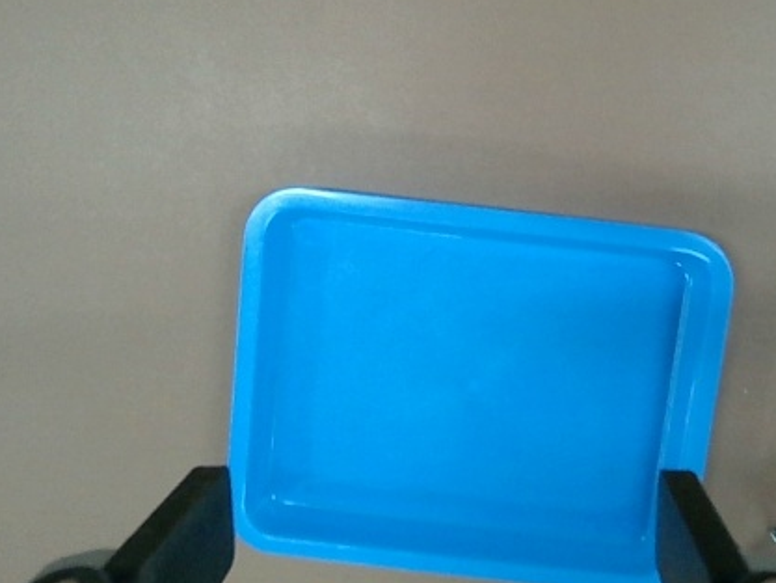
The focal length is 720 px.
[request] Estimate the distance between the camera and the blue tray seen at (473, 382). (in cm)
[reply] 53.0 cm, roughly.
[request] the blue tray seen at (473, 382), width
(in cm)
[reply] Somewhere near 33.5 cm.
